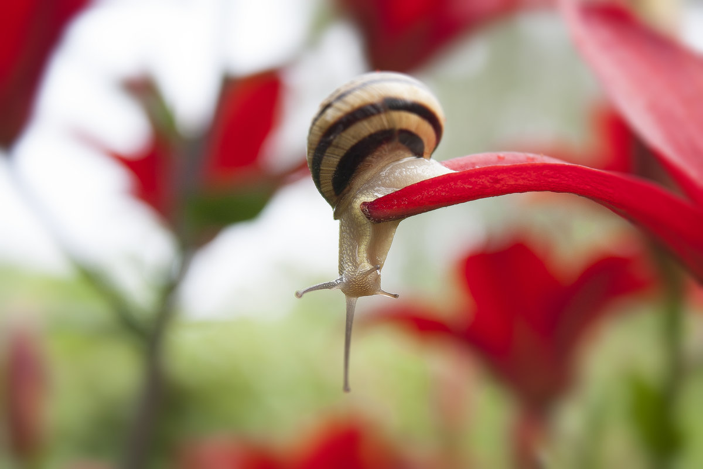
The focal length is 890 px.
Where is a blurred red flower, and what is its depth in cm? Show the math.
Pixel: (526, 314)
Endpoints: (372, 320), (653, 282)
Size in the image = sqrt((653 - 372)**2 + (320 - 282)**2) = 284 px
Real size ~ 10.0 cm
Depth = focal length * real size / size in the image = 890 * 10.0 / 284 = 31.3 cm
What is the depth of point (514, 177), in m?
0.157
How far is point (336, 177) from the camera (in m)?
0.199
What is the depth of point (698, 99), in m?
0.196
